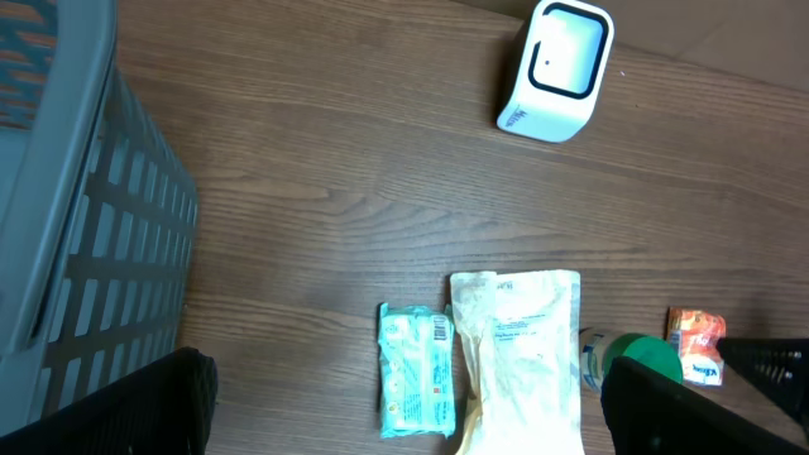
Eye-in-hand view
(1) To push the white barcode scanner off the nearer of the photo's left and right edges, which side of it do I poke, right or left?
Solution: Left
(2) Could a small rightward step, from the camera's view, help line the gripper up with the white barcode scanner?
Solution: Yes
